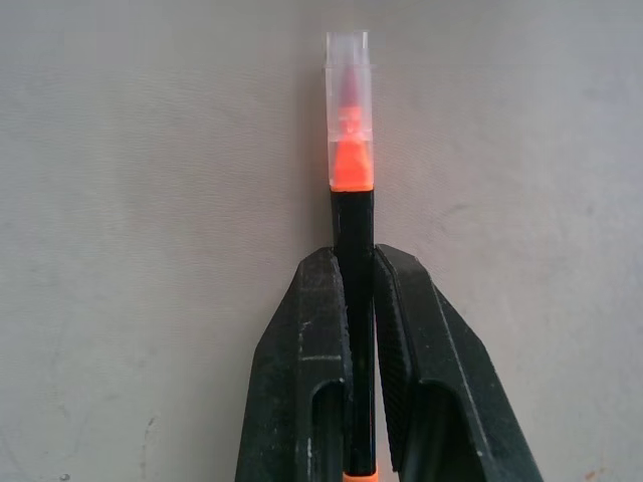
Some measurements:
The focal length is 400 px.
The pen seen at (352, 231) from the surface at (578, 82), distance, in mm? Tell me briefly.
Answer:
The distance is about 73 millimetres.
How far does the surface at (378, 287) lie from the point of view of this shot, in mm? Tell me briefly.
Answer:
Estimated at 84 millimetres.
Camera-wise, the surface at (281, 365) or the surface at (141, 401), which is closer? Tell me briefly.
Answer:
The surface at (281, 365) is closer.
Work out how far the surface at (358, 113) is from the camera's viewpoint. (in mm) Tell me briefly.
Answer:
It's roughly 91 millimetres from the lens.
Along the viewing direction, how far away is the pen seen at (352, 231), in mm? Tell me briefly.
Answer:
Roughly 90 millimetres from the viewpoint.
